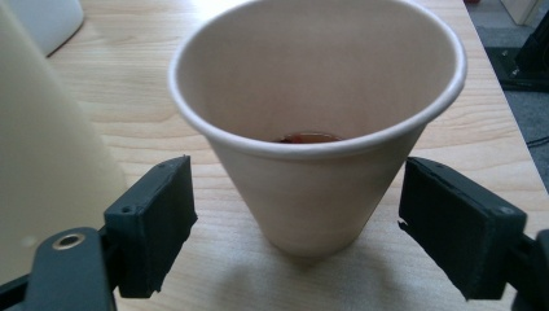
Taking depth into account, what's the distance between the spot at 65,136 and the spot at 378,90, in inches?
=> ~4.6 in
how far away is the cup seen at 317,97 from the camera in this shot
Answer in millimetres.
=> It's 110 mm away.
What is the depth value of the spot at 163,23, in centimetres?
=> It's 27.9 cm away.
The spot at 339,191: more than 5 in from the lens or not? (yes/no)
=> no
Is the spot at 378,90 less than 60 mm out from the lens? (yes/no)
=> no
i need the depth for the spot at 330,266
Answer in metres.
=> I'd estimate 0.116 m.
